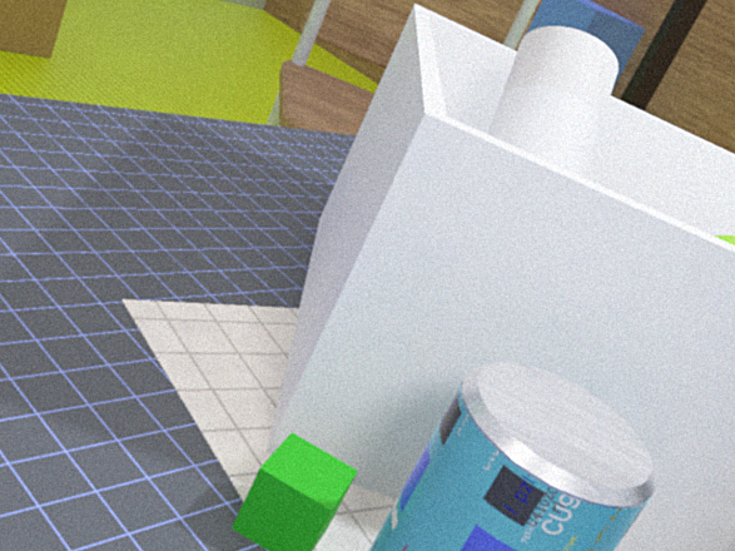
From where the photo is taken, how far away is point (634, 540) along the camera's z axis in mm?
428

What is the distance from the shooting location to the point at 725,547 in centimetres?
42.8

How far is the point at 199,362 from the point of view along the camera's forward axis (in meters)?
0.455

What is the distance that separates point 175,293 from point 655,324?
0.846ft

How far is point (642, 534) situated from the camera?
0.426 metres

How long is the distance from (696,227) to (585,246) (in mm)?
341

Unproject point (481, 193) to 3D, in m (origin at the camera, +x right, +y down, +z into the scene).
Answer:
(0.045, -0.032, 0.360)

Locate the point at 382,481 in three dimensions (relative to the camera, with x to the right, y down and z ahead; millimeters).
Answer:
(7, 94, 418)

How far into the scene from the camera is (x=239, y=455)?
40.4cm

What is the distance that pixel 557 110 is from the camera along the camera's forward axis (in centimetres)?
49.7

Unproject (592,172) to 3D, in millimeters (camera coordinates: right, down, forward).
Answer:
(163, -75, 656)

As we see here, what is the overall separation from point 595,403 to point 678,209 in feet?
1.232

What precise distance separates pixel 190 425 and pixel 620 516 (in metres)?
0.201

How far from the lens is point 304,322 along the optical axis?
1.576 ft

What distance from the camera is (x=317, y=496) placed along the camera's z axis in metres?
0.349

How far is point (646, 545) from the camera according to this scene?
0.429 metres
